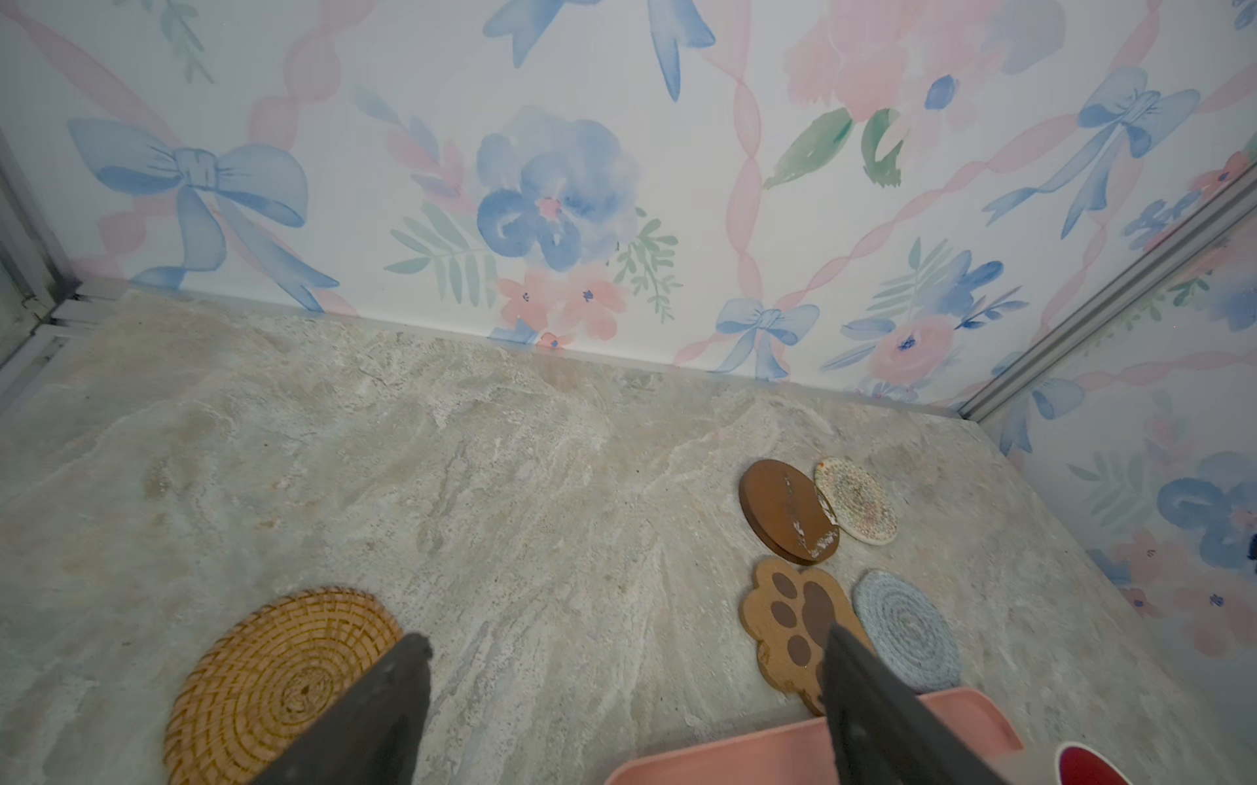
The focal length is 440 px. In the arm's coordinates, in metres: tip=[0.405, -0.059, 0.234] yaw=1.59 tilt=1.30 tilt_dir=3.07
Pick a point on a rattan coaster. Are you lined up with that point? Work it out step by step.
Rattan coaster: pixel (285, 680)
Where the gripper would land if lowered straight down: below the picture
Offset right in the picture ≈ -0.119 m
Offset up in the picture ≈ 0.041 m
Picture right, in the arm's axes = (cos(yaw), sin(yaw)) = (cos(1.59), sin(1.59)) = (-0.019, 1.000)
Picture up, in the arm's axes = (-sin(yaw), cos(yaw)) = (-1.000, -0.019)
Move = offset right × picture right + offset up × picture up = -0.119 × (-0.019, 1.000) + 0.041 × (-1.000, -0.019) = (-0.039, -0.120) m
Target = tip + move = (0.405, -0.059) + (-0.039, -0.120) = (0.366, -0.179) m
Length of the move = √((-0.039)² + (-0.120)²) = 0.126 m
Lined up (within 0.02 m)? 0.126 ≥ 0.02, so no
